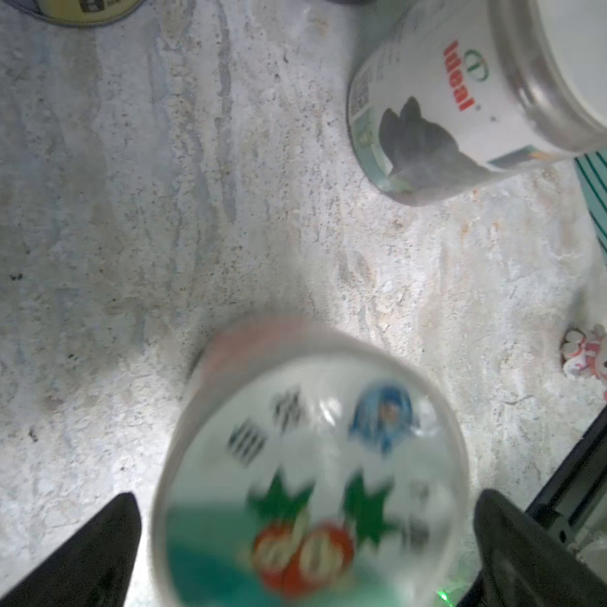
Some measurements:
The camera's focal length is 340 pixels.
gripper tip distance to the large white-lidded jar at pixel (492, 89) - 5.3 in.
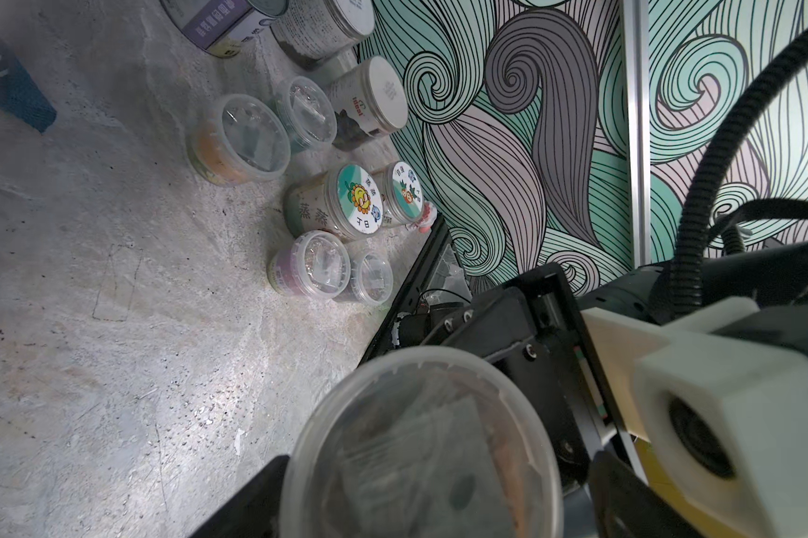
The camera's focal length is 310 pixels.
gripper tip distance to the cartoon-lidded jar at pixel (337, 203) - 11.7 in.
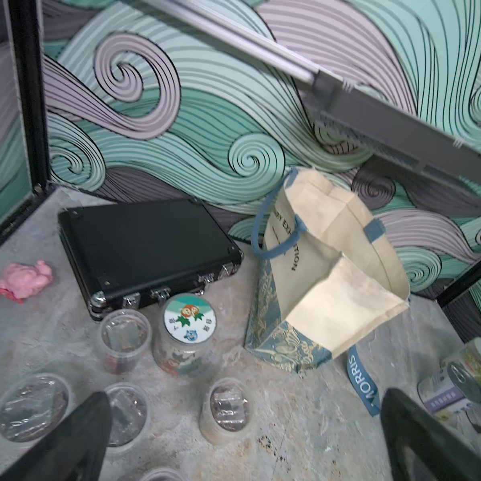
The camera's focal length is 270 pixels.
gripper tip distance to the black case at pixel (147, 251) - 16.0 in.
